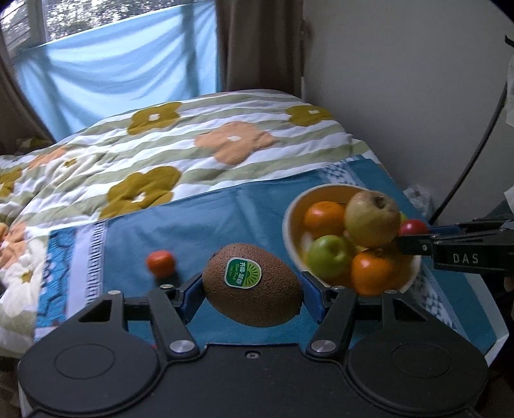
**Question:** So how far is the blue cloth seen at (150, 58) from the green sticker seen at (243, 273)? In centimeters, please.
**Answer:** 153.4 centimeters

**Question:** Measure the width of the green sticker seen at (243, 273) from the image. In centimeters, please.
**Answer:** 1.9 centimeters

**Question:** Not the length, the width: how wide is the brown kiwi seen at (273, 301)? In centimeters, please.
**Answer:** 5.8 centimeters

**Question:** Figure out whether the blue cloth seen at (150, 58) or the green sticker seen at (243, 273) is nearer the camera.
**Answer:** The green sticker

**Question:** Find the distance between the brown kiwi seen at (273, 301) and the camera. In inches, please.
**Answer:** 4.7 inches

